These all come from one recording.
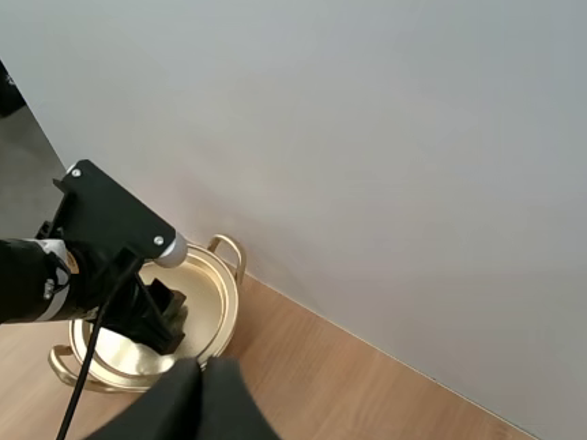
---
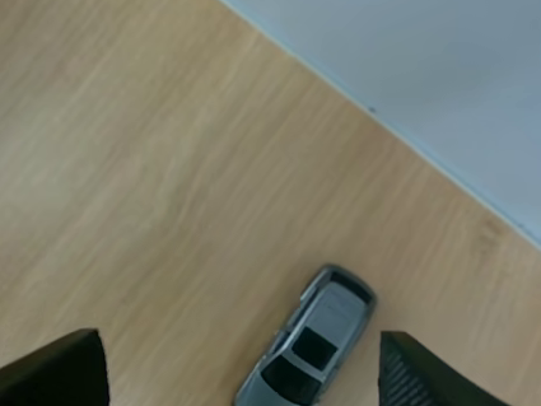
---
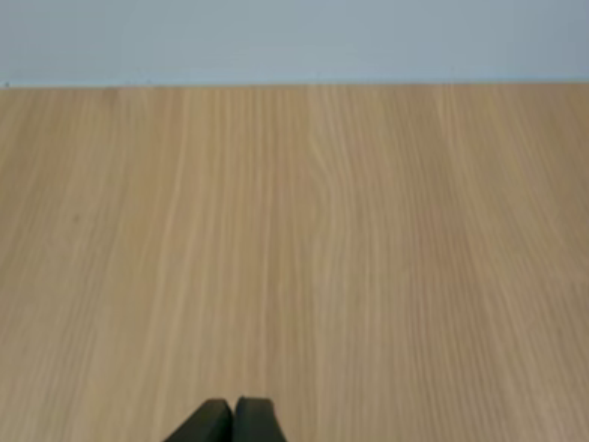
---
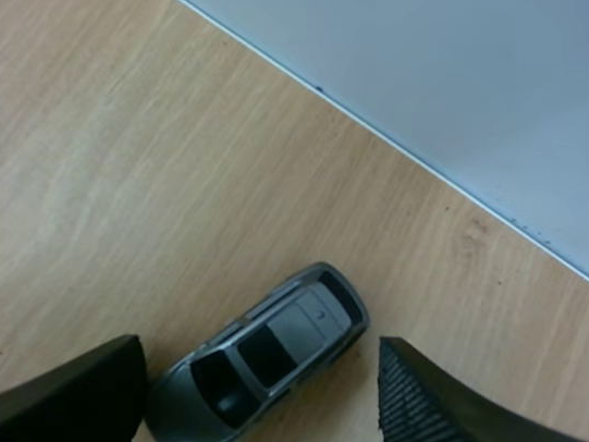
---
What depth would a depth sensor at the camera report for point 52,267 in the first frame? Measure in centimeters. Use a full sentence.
Point 52,267 in the first frame lies at roughly 35.3 cm from the camera.
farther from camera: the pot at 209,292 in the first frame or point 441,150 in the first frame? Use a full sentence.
Between the pot at 209,292 in the first frame and point 441,150 in the first frame, the more distant from the lens is the pot at 209,292 in the first frame.
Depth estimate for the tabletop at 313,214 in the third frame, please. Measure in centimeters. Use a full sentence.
The distance between the camera and the tabletop at 313,214 in the third frame comes out to 32.1 cm.
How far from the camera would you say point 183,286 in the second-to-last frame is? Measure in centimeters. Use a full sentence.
Point 183,286 in the second-to-last frame appears at a camera distance of 29.0 cm.
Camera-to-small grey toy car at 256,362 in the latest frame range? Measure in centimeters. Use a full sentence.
Along the camera's viewing axis, the small grey toy car at 256,362 in the latest frame is 10.7 cm out.
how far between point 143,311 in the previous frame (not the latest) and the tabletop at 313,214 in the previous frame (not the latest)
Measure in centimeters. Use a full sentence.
distance from point 143,311 in the previous frame (not the latest) to the tabletop at 313,214 in the previous frame (not the latest) is roughly 10.4 cm
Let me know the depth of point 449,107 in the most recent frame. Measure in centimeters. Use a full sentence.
The camera is separated from point 449,107 in the most recent frame by 11.3 cm.
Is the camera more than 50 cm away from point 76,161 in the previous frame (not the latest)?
No.
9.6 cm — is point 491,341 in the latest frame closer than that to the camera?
No.
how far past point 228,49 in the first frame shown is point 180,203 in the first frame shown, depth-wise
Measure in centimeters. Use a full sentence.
The distance from the camera to point 180,203 in the first frame shown exceeds that to point 228,49 in the first frame shown by 23.6 cm.
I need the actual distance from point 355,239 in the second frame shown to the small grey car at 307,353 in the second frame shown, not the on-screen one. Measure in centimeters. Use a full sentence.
The distance separating point 355,239 in the second frame shown and the small grey car at 307,353 in the second frame shown is roughly 5.2 cm.
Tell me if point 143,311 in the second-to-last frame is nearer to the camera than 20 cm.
No.
